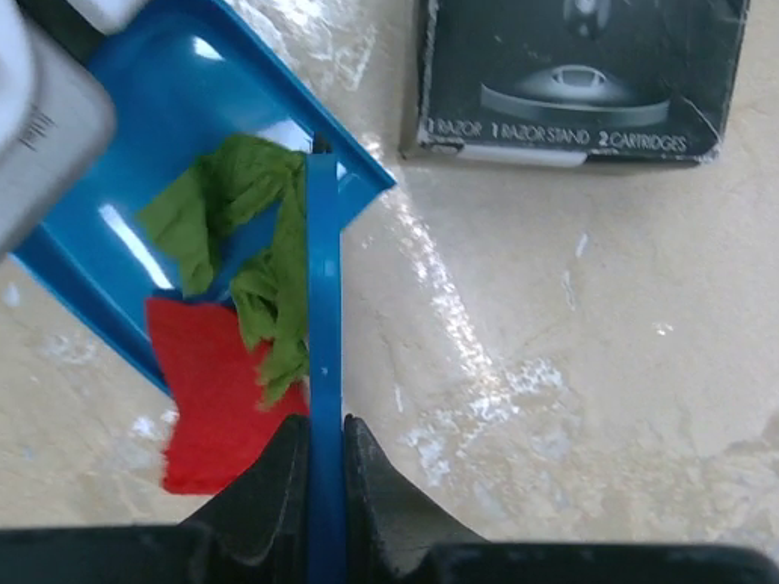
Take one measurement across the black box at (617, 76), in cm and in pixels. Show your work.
Actual size ≈ 9.8 cm
Edges: (418, 76), (735, 76)
Apparent size = 735 − 418 = 317 px
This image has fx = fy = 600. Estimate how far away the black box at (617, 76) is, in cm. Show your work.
Distance = focal length × actual size / apparent size = 600 × 9.8 / 317 = 18.5 cm
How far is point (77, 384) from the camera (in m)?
0.254
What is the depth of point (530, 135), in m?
0.184
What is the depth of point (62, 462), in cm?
26.2
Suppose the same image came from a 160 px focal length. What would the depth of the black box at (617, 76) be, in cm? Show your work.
Distance = focal length × actual size / apparent size = 160 × 9.8 / 317 = 4.9 cm
